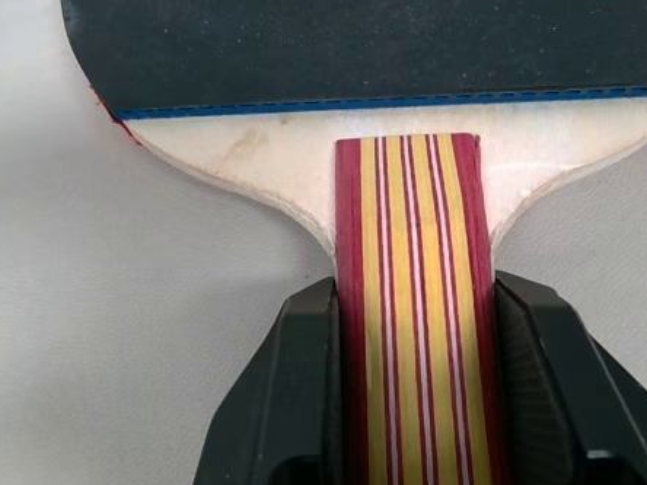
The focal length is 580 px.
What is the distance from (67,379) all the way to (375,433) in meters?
0.061

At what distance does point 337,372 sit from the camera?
7.2cm

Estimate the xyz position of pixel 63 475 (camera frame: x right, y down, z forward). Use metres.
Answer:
(-0.045, 0.040, 0.101)

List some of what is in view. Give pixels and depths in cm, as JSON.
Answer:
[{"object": "paddle", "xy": [405, 26], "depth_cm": 10.9}]

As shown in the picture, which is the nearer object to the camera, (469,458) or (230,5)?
(469,458)

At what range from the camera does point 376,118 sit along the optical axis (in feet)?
0.346

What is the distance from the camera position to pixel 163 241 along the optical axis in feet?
0.386

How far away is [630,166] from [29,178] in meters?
0.128

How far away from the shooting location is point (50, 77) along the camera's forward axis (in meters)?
0.134

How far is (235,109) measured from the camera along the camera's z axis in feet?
0.354

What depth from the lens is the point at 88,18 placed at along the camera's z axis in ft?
0.375

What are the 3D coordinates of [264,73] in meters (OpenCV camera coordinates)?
(-0.011, -0.032, 0.109)

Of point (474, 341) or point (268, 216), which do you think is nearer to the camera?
point (474, 341)

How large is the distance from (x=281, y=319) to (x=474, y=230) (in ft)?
0.118

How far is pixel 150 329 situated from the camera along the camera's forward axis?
110 mm

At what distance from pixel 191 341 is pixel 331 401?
51 mm

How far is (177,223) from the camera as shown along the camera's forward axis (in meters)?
0.119

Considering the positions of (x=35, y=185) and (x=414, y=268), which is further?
(x=35, y=185)
